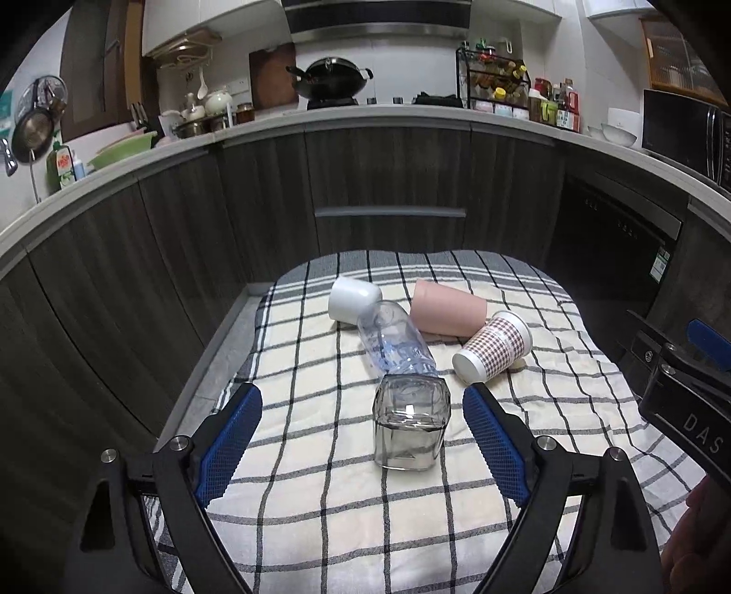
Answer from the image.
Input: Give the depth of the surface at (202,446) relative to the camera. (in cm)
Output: 6.6 cm.
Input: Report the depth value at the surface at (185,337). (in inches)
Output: 32.8 in.
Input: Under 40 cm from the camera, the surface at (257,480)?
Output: Yes.
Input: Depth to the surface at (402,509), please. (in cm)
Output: 21.7 cm.
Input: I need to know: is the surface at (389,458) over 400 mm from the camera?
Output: No.
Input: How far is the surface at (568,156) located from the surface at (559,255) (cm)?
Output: 41.2 cm.
